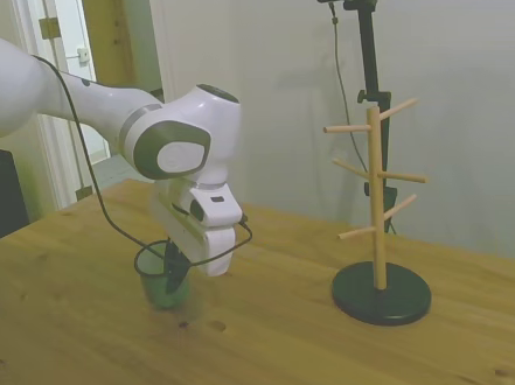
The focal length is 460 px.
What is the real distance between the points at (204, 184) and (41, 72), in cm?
28.2
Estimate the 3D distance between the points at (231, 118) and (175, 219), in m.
0.198
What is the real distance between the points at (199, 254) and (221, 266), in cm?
3.7
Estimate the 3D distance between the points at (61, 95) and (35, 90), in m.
0.123
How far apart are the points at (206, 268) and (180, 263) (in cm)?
8.2
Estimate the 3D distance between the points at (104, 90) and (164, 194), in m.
0.209
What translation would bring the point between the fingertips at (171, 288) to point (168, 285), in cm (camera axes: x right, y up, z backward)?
-0.3, 1.1, 1.4
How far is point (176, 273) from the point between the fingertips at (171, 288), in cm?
4.9
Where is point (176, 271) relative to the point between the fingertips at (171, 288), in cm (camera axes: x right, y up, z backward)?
1.1, 4.0, 3.4
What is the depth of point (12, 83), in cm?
45.5
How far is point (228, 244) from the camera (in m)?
0.652
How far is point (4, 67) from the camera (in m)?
0.451
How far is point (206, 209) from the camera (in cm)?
64.1
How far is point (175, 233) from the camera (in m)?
0.724
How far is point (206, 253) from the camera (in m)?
0.655
